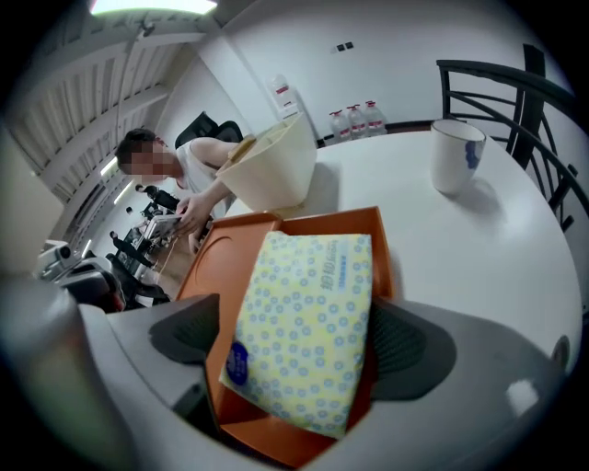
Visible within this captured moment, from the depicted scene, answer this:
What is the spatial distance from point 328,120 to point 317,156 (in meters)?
2.112

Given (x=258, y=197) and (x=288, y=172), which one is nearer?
(x=288, y=172)

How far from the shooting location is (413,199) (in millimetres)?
166

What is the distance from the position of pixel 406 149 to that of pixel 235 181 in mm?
358

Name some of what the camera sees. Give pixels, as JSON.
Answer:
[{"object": "tissue", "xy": [309, 276]}]

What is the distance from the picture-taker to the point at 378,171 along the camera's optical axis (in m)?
0.228

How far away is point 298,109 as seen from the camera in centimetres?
151.3

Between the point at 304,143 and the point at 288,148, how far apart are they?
0.073 m

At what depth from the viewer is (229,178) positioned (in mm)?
223

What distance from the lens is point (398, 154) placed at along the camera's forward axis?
0.754 feet

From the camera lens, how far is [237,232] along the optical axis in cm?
19.4

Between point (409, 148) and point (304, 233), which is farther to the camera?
point (409, 148)

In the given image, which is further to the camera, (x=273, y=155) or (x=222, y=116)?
(x=222, y=116)

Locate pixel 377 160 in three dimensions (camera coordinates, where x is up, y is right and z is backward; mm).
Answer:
(150, 177, -246)

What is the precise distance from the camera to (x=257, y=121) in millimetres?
1962

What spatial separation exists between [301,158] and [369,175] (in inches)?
5.21

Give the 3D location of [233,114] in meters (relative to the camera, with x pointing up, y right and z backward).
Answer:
(2.114, -1.067, -1.939)

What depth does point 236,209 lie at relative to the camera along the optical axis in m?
0.398
